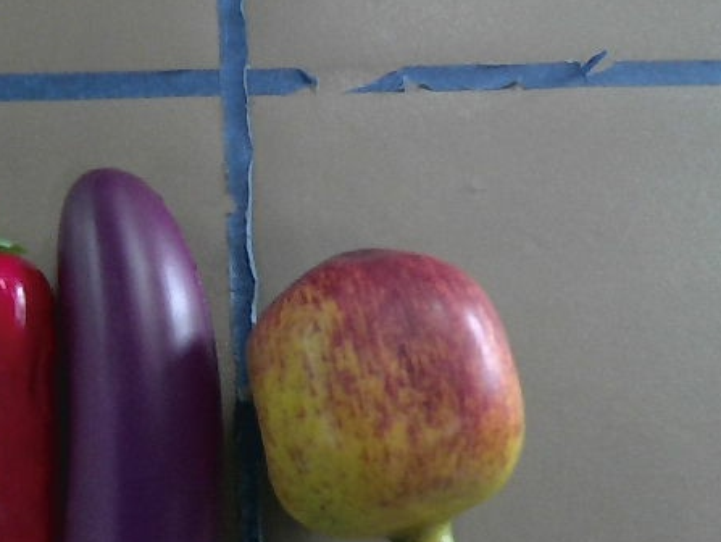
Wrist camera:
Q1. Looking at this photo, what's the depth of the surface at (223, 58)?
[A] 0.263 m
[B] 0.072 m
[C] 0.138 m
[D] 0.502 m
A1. A

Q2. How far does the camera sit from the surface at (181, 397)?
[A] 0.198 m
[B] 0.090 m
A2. A

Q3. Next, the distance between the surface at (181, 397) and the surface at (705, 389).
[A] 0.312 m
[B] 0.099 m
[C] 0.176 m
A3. C

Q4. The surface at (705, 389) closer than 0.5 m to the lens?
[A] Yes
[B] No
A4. A

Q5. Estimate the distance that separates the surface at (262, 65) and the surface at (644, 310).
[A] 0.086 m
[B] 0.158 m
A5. B

